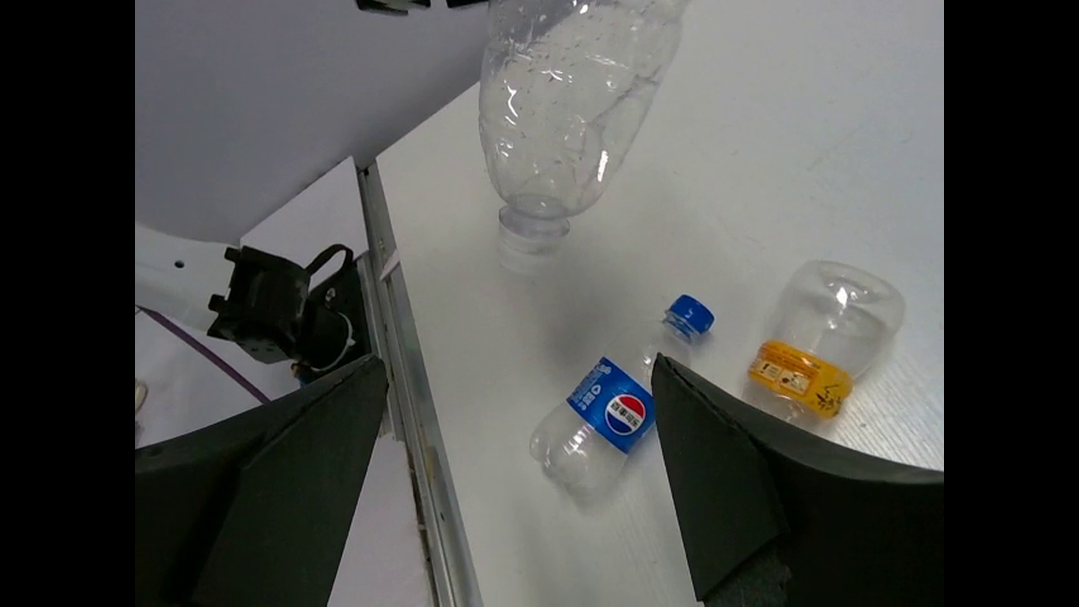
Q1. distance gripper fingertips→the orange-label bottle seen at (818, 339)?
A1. The orange-label bottle seen at (818, 339) is located 24.5 cm from the end effector's fingertips.

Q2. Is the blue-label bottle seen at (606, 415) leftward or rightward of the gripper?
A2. In this image, the blue-label bottle seen at (606, 415) sits on the gripper's right.

